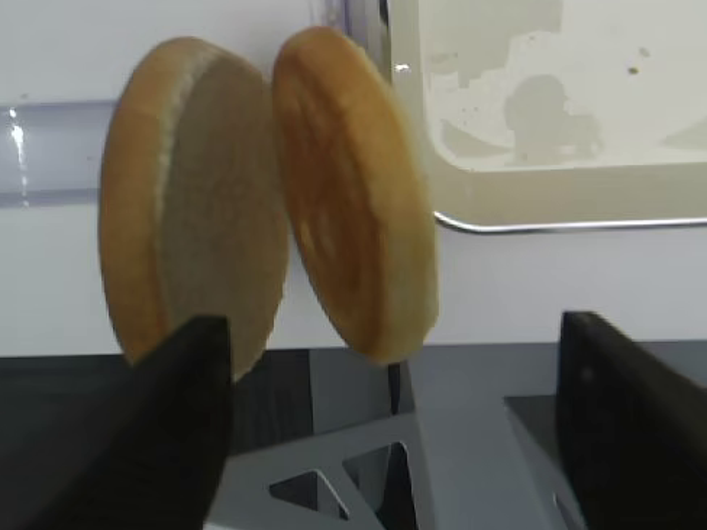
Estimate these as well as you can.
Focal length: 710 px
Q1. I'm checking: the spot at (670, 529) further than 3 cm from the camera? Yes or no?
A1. yes

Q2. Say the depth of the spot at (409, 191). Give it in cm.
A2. The camera is 15.0 cm from the spot at (409, 191).

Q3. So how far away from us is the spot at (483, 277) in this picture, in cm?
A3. 25.2 cm or so.

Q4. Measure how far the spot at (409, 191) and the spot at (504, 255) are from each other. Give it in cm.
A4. Close to 10.5 cm.

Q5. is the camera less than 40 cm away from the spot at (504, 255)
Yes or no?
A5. yes

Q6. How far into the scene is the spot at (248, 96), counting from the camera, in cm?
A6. That's 19.2 cm.

